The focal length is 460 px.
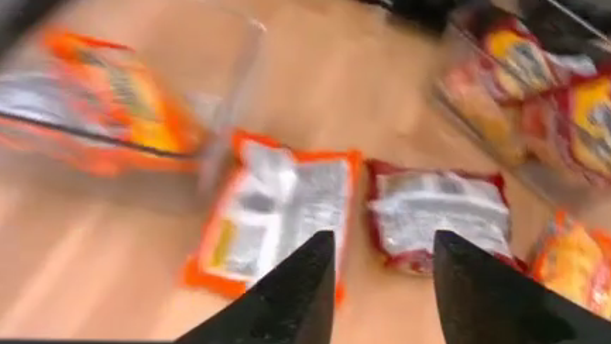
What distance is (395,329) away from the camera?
14.05 inches

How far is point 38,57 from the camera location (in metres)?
0.446

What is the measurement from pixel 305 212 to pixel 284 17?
0.281 m

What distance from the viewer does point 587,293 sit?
358 millimetres

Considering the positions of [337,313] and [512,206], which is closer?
[337,313]

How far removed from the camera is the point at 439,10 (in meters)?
0.558

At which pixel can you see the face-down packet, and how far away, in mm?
[273,215], 353 mm

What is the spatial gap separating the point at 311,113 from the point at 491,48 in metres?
0.212

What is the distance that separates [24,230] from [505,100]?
1.438 ft

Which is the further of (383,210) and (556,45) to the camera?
(556,45)

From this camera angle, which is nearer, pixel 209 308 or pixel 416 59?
pixel 209 308

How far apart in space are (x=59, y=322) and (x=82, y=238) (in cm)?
6.2

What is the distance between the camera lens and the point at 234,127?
43.9 cm

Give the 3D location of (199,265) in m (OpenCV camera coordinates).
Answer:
(-0.077, 0.069, 0.344)

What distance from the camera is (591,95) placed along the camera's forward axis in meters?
0.371

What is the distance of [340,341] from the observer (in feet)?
1.134

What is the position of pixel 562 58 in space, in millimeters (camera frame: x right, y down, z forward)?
(274, -121, 464)

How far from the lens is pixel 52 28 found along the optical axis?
1.542 ft
